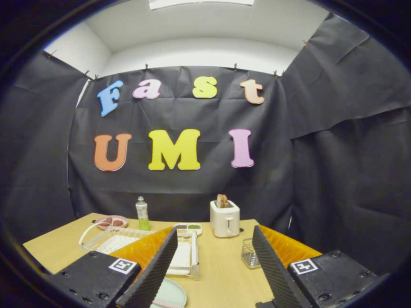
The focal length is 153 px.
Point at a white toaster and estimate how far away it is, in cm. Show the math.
Position in the image: (224, 219)
Endpoints: (210, 218), (239, 218)
Size in pixels = 239 - 210 = 29 px
Physical size: about 13.3 cm
Distance = focal length * physical size / size in pixels = 153 * 13.3 / 29 = 70.2 cm
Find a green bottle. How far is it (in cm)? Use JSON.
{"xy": [142, 214], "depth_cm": 69.5}
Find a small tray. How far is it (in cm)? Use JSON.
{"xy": [188, 226], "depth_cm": 77.8}
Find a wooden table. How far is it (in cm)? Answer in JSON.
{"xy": [224, 279], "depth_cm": 34.2}
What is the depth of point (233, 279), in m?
0.341
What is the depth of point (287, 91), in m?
1.067
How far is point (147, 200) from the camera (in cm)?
93.5
